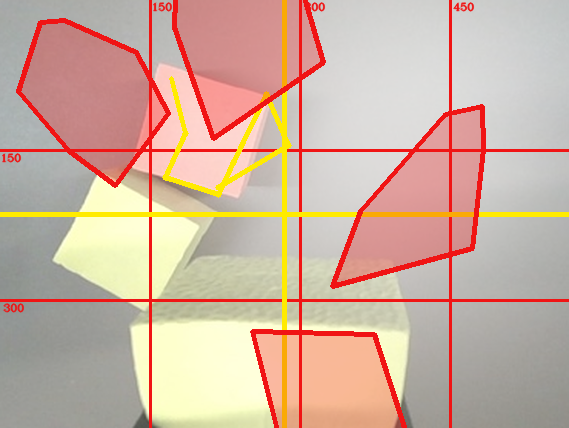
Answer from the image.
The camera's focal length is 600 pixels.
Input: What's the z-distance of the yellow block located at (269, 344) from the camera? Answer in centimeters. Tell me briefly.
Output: 12.3 cm from the camera.
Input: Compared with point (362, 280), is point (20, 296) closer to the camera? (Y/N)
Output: N
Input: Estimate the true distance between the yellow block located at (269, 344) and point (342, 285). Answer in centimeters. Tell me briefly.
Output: Estimated: 3.2 cm.
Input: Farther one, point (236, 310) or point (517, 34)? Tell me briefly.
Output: Point (517, 34), I'd say.
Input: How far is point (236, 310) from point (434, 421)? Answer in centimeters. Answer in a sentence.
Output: I'd say 33.3 cm.
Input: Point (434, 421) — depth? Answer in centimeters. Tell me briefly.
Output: About 41.6 cm from the camera.
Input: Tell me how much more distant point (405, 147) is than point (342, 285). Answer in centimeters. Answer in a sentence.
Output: Depth difference is 23.7 cm.
